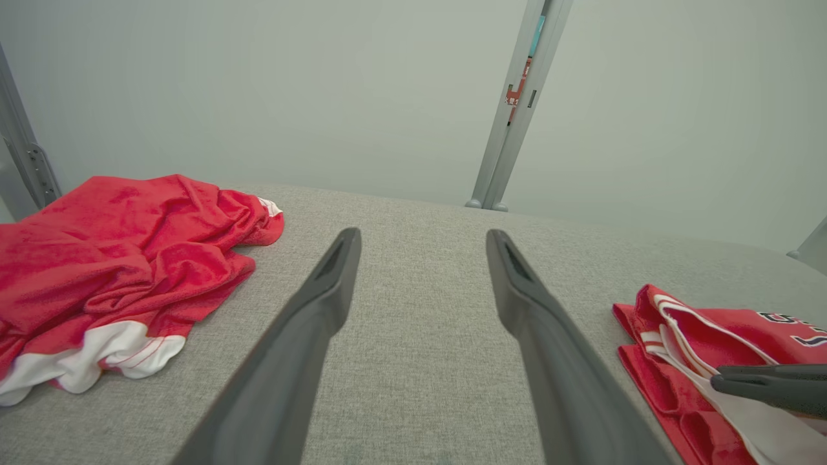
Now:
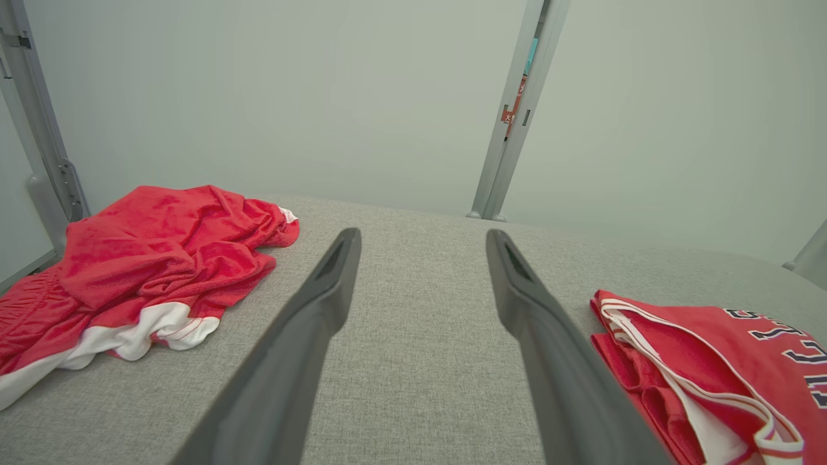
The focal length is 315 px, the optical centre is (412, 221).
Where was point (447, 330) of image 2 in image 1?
[455, 345]
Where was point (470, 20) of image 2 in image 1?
out of view
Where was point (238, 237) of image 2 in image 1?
[209, 236]
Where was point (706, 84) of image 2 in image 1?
[722, 65]
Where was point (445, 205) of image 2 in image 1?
[444, 192]
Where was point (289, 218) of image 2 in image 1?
[272, 211]
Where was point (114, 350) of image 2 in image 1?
[55, 380]
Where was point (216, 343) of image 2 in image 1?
[180, 368]
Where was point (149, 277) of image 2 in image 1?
[95, 291]
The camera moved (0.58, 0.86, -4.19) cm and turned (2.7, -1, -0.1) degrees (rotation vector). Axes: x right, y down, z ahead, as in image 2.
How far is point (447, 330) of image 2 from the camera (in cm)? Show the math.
Match in image 1: (455, 345)
Lens distortion: small
With the camera's turn undone = (455, 345) rotated by (-2.7, 1, 0.1) degrees = (461, 363)
Shift in y = 363 - 330 = 33 px
Pixels from centre = 363 - 221 = 142 px
Depth = (focal length * move down - pixels from centre * move ahead) / shift = (315 * 0.86 - 142 * (-4.19)) / 33 = (270.9 - (-594.98)) / 33 = 865.88 / 33 = 26.2 cm
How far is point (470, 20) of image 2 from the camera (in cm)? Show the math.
Match in image 1: out of view, so can't triangulate
Depth by eye ≈ 60.2 cm
